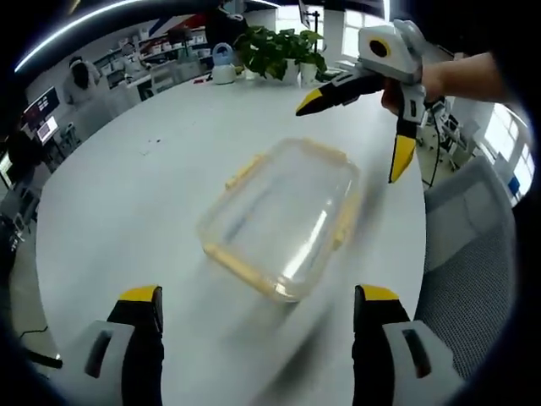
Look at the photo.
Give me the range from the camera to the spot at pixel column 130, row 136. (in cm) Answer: approximately 41.5 cm
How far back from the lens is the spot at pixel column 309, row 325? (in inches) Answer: approximately 5.9 in
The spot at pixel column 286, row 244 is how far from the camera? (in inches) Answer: approximately 8.2 in
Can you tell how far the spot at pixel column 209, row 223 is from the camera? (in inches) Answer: approximately 8.9 in
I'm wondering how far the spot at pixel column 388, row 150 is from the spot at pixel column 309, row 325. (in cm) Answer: approximately 41.0 cm
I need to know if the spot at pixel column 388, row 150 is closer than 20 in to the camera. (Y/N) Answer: Y
